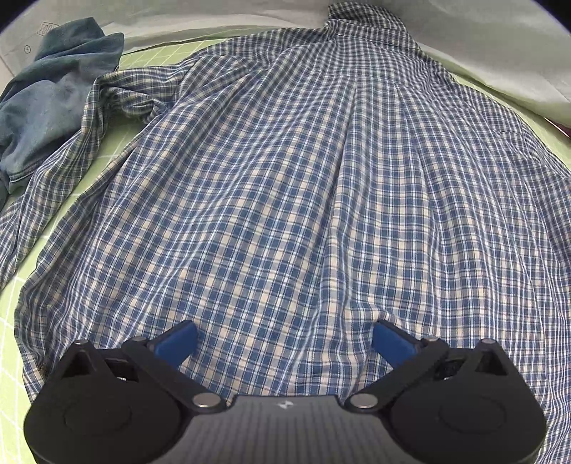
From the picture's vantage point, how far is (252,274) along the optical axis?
0.531 feet

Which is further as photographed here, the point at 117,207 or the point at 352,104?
the point at 352,104

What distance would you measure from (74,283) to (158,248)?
0.081m

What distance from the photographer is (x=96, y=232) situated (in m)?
0.175

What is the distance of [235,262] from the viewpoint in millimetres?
164

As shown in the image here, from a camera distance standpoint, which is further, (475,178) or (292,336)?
(475,178)

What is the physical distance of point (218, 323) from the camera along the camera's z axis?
0.492ft

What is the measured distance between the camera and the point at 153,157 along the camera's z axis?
183 mm

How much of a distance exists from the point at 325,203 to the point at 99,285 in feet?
0.555

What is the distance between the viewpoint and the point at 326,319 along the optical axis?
0.146 metres

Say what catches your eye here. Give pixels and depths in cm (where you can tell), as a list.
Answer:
- green grid mat (118, 139): 22.0 cm
- crumpled dark blue garment (46, 96)

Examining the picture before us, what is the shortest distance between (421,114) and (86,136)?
32.2 centimetres

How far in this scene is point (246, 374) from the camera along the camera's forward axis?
0.456 ft

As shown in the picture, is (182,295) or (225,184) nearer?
(182,295)

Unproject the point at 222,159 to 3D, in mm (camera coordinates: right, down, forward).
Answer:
(-49, -82, 202)

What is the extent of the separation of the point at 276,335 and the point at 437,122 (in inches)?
9.41

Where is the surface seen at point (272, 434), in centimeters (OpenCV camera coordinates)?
(-0.2, 3.8, 4.9)

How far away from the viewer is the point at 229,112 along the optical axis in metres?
0.216
